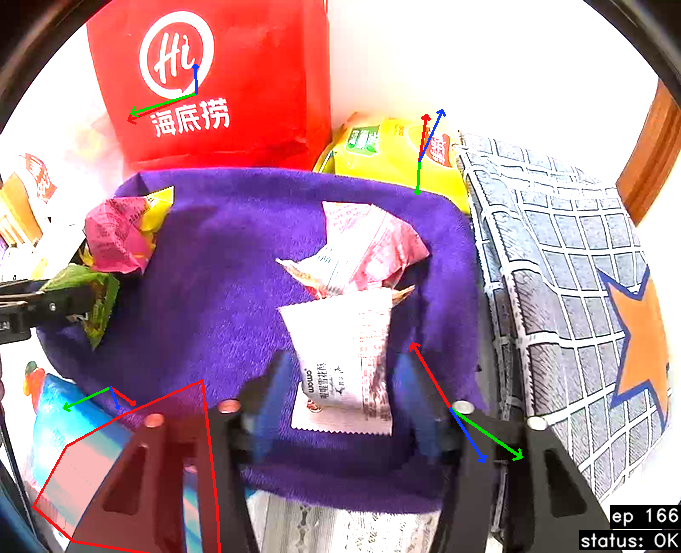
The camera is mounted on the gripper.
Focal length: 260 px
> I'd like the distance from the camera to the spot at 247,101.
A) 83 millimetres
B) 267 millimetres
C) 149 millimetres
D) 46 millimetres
C)
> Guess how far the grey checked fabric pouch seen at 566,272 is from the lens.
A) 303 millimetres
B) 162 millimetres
B)
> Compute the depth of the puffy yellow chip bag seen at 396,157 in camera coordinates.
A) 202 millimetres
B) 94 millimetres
A)
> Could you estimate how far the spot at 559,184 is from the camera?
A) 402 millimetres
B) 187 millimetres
B)
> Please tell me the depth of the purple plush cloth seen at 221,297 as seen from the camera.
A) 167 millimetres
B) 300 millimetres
A)
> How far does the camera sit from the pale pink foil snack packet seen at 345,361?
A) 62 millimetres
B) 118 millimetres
B)
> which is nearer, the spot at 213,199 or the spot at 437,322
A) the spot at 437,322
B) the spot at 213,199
A)
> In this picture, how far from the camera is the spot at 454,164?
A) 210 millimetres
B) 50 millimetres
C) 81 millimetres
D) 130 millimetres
A)
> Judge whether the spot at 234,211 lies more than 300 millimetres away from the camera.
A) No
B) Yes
A)
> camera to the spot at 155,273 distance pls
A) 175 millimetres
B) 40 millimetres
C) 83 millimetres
A)
